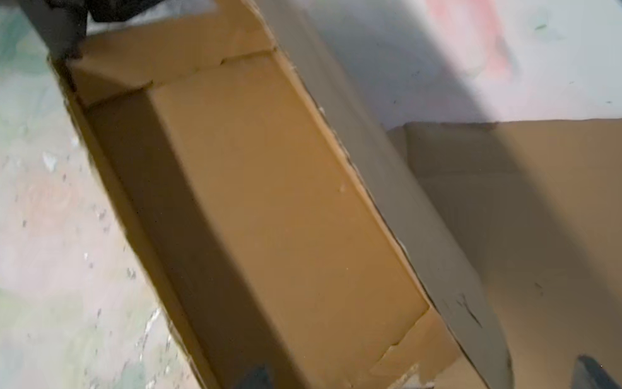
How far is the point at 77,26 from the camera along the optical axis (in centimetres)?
28.7

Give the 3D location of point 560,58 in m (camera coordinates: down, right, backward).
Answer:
(-0.138, 0.274, -0.410)

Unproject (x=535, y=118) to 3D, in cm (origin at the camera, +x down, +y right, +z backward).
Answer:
(-7.1, 23.0, -39.4)

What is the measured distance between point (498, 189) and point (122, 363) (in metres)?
0.32

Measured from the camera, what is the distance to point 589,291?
354mm

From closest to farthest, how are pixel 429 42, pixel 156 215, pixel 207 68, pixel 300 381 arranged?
pixel 300 381, pixel 156 215, pixel 207 68, pixel 429 42

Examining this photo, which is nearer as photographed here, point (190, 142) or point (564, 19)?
point (190, 142)

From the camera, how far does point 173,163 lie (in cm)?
37.0

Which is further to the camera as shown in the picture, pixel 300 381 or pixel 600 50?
pixel 600 50

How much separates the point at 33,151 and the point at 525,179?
417mm

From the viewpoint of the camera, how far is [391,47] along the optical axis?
415 mm

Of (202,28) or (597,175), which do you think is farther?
(597,175)

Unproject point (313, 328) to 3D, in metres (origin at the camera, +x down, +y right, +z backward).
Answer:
(0.093, 0.007, -0.344)

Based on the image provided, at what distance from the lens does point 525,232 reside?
0.37 metres

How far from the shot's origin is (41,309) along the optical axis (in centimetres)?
37.0

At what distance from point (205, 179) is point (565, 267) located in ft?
1.05

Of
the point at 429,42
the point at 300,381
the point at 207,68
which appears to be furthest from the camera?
the point at 429,42

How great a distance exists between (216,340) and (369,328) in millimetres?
110

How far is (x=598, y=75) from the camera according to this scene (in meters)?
0.41

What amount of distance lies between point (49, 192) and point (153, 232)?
0.09 metres

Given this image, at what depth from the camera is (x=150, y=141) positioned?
0.37 meters

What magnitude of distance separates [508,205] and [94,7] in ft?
1.14

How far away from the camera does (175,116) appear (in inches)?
14.91
